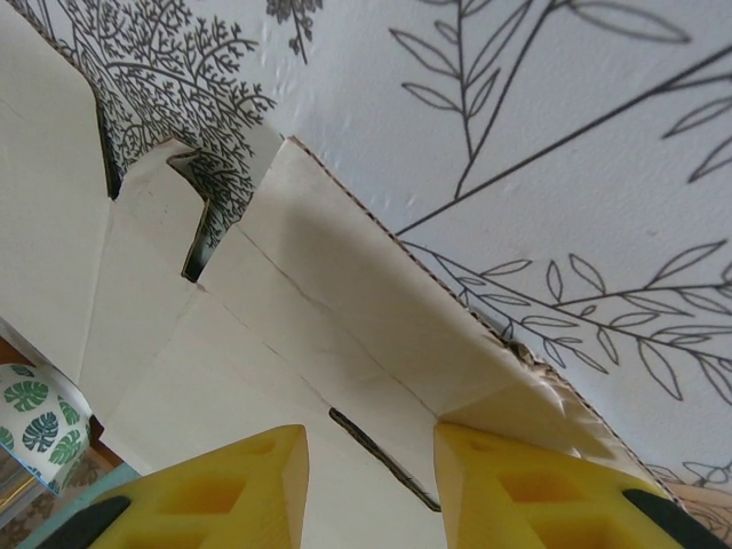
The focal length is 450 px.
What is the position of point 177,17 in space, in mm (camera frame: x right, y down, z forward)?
(-28, -38, 66)

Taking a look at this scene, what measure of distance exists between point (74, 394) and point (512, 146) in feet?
1.279

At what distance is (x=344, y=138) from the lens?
0.204 ft

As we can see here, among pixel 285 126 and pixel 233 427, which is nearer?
pixel 285 126

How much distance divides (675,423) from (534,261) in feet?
0.099

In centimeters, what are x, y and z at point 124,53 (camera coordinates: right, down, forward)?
(-4.3, -3.9, 7.7)

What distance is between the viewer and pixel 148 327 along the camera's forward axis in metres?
0.151

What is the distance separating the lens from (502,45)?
1.75 inches

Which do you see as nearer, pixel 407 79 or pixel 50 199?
pixel 407 79

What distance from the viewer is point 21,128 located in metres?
0.117

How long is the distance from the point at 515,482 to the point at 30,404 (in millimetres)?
353

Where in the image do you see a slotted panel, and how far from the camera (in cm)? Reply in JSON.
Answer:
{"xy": [286, 343], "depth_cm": 10.5}

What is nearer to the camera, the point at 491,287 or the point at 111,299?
the point at 491,287

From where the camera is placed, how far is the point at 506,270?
60mm

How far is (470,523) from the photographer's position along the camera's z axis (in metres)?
0.070

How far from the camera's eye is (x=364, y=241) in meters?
0.071

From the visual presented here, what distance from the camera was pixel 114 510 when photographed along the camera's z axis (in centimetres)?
6.1

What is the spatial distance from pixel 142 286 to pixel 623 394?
12.7 cm
